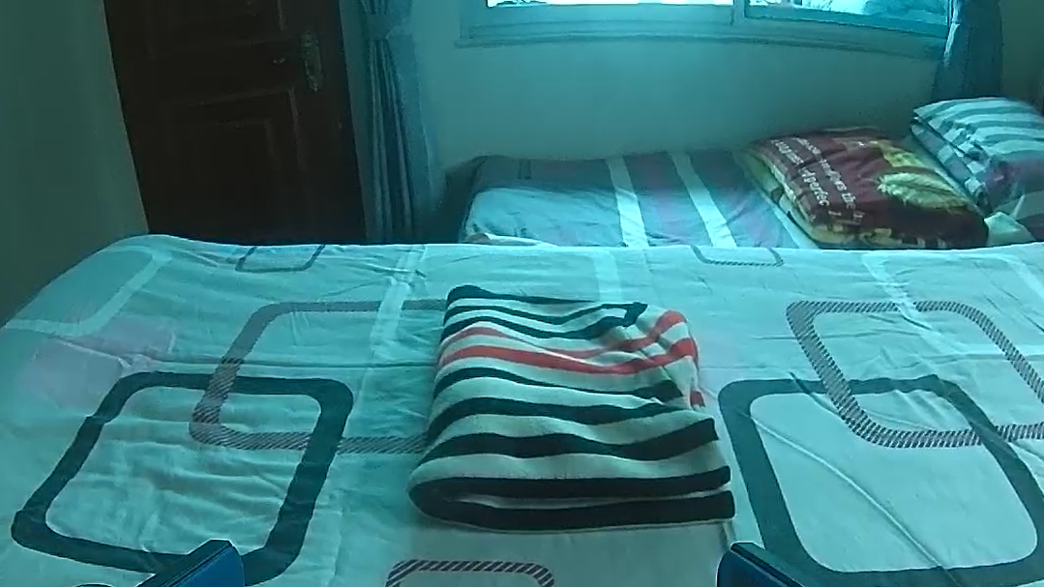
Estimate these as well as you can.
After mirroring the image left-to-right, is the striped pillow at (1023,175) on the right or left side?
left
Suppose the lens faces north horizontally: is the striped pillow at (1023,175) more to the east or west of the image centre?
east
